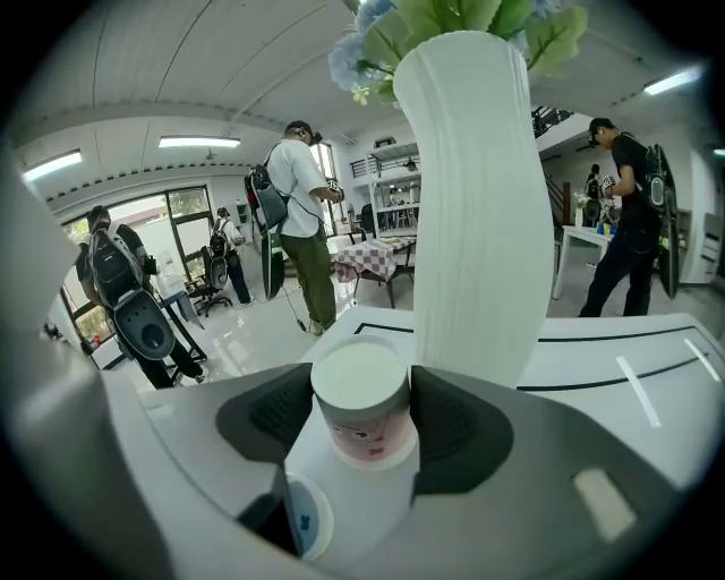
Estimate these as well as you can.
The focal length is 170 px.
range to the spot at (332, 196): 106.1 centimeters
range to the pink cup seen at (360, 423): 6.9 centimeters
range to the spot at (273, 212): 93.6 centimeters
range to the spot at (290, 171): 89.6 centimeters
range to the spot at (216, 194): 299.0 centimeters
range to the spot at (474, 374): 8.4 centimeters
